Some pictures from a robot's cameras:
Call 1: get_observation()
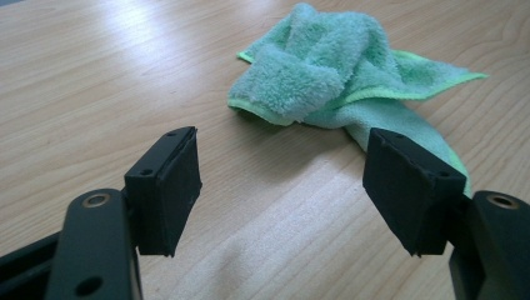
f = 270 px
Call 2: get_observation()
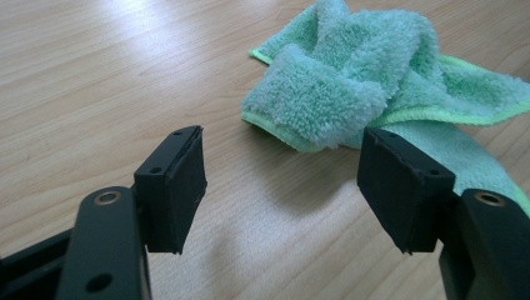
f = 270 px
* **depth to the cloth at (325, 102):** 11 cm
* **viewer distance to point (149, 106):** 18 cm
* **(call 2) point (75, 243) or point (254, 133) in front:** point (75, 243)
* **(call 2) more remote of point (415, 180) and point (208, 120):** point (208, 120)
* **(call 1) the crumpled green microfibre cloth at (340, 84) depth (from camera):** 16 cm
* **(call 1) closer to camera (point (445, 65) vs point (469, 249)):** point (469, 249)
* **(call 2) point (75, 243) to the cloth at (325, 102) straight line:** 9 cm
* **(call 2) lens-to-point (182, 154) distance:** 9 cm
